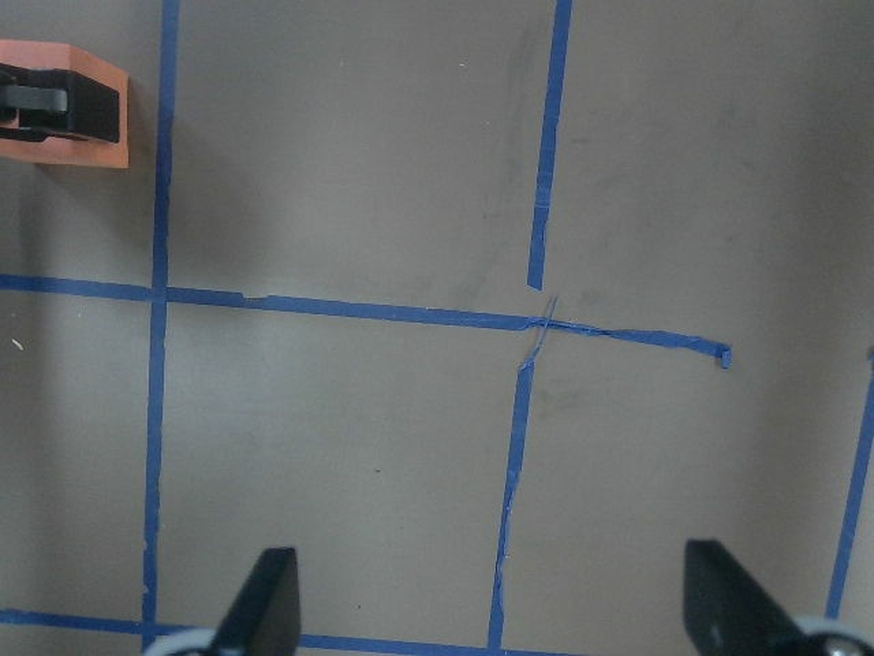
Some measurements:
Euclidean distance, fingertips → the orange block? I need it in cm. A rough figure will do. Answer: 36 centimetres
